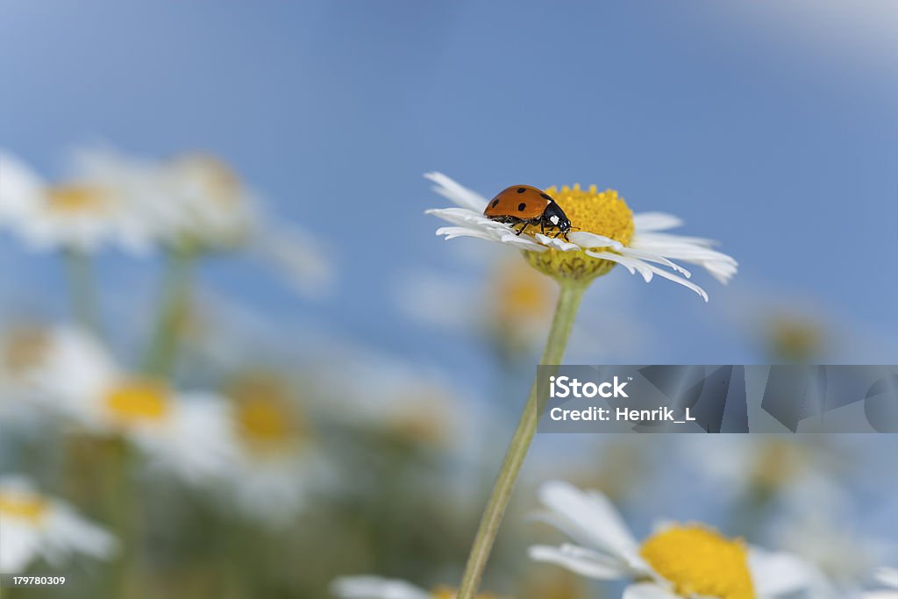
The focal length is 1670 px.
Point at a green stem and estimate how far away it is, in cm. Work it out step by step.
Location: (171, 312)
Opposite edges: (157, 375), (184, 250)
Span in pixels = sqrt((184 - 157)**2 + (375 - 250)**2) = 128 px
True span ~ 2.1 cm
Depth = focal length * true span / span in pixels = 1670 * 2.1 / 128 = 27.4 cm
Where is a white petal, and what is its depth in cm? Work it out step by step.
Location: (591, 518)
Opposite edges: (545, 483), (640, 560)
Span in pixels = sqrt((640 - 545)**2 + (560 - 483)**2) = 122 px
True span ~ 1.1 cm
Depth = focal length * true span / span in pixels = 1670 * 1.1 / 122 = 15.1 cm
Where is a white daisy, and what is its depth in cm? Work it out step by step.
Location: (589, 237)
Opposite edges: (427, 210), (735, 264)
Span in pixels = sqrt((735 - 427)**2 + (264 - 210)**2) = 313 px
True span ~ 2.5 cm
Depth = focal length * true span / span in pixels = 1670 * 2.5 / 313 = 13.3 cm
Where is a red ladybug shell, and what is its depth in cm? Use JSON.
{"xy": [518, 203], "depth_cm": 13.7}
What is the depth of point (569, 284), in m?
0.131
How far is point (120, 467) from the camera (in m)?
0.231
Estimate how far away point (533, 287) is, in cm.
33.5
